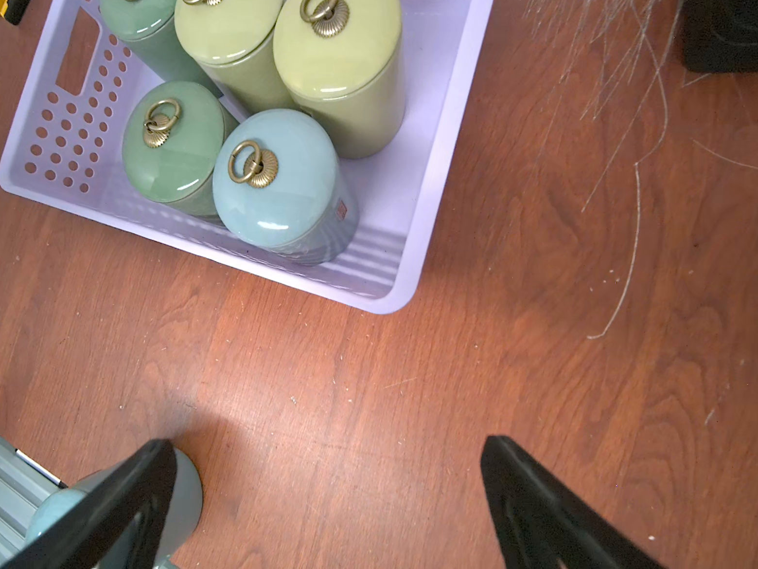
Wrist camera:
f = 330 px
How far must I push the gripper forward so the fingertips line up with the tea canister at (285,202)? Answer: 115 mm
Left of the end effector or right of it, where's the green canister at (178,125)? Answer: Left
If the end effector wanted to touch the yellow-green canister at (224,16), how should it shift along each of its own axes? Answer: 69 mm to the left, 130 mm up and 187 mm forward
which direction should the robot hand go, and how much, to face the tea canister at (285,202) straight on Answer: 27 mm to the left and 39 mm up
